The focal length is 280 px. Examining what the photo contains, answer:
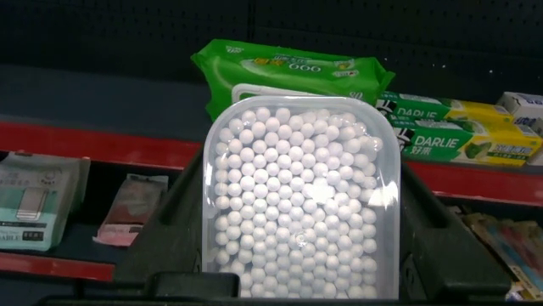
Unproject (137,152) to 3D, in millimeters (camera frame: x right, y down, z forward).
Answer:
(-176, -1, 366)

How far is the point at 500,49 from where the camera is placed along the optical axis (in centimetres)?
56.2

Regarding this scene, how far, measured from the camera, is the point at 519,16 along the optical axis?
0.53 metres

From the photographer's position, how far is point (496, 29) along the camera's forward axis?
53.8 cm

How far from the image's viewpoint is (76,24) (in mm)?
569

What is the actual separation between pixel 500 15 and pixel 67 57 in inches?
34.47

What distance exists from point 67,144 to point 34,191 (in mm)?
444

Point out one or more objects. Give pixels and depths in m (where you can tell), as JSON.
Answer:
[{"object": "shelf", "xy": [102, 93], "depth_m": 0.422}, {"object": "green wipes pack", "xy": [288, 72], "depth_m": 0.297}, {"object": "clear tub", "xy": [301, 195]}]

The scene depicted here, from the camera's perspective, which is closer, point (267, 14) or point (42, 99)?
point (42, 99)

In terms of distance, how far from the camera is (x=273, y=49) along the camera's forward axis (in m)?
0.33

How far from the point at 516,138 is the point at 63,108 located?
24.04 inches

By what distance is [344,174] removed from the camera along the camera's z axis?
3.85 inches

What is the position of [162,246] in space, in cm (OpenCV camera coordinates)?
(-2.9, 2.5, 7.6)

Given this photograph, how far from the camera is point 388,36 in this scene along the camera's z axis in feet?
1.80

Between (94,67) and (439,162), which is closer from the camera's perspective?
(439,162)

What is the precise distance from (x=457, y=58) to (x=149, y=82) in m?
0.60

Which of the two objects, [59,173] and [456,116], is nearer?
[456,116]

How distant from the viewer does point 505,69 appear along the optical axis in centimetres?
58.3
